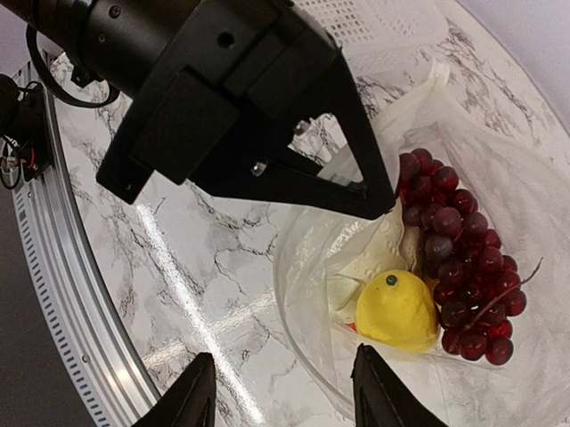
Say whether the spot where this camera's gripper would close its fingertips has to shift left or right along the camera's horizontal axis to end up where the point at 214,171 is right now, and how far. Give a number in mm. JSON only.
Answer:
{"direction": "left", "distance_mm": 23}

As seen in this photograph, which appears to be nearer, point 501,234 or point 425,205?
point 425,205

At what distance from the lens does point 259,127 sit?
0.093m

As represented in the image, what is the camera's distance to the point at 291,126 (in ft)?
0.308

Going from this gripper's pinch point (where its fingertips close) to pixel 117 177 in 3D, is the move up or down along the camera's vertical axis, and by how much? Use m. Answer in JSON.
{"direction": "up", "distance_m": 0.061}

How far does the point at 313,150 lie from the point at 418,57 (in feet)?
0.716

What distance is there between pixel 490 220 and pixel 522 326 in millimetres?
150

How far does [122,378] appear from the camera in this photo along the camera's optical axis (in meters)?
0.325

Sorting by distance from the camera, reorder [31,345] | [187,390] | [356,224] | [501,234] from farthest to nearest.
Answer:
[31,345] → [501,234] → [356,224] → [187,390]

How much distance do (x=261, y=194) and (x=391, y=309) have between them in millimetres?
116

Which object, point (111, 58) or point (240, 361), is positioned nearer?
point (111, 58)

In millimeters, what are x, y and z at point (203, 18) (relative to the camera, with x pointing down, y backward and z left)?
(-37, -50, 14)

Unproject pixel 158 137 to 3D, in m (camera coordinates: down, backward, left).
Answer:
(-0.017, -0.066, 0.028)

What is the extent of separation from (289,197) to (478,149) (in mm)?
346

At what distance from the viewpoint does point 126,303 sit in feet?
1.127

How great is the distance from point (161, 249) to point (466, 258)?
0.319m

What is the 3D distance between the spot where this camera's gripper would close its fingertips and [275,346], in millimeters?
245

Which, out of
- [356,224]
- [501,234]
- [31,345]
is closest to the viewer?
[356,224]

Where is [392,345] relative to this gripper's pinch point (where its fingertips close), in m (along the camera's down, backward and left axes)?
(0.037, -0.086, -0.074)

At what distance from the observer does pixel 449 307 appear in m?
0.173

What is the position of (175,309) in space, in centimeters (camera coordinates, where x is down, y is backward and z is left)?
(11.5, -33.7, 12.0)

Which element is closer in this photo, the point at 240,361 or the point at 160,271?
the point at 240,361

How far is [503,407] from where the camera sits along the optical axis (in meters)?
0.269

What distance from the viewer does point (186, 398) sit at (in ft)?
0.224

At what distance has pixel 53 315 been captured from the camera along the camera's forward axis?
350 millimetres

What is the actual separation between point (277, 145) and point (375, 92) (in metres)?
0.324

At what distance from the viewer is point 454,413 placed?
0.278 meters
